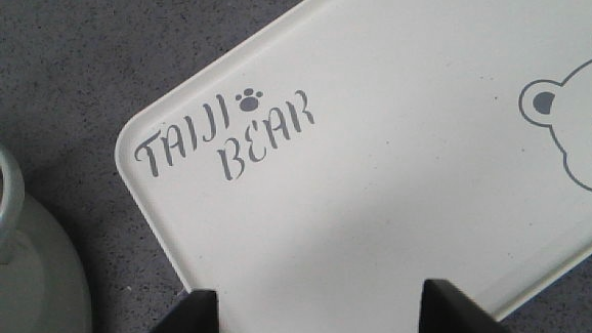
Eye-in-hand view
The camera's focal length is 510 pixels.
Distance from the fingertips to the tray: twenty-six centimetres.
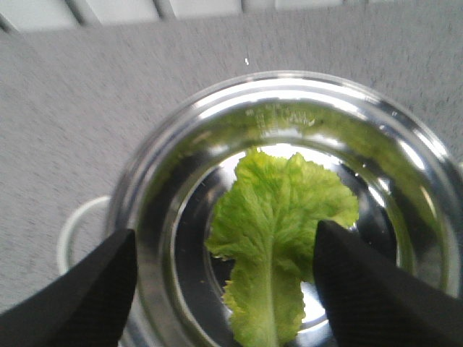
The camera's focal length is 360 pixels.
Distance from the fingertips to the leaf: sixteen centimetres.
